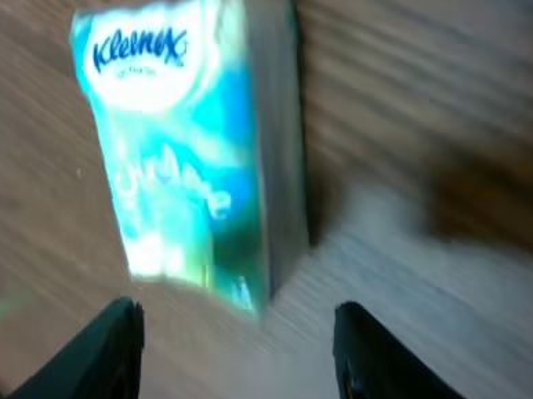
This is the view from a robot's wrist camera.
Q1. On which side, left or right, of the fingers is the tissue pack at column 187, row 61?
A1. Left

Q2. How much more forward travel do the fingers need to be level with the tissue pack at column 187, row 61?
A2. 0.6 inches

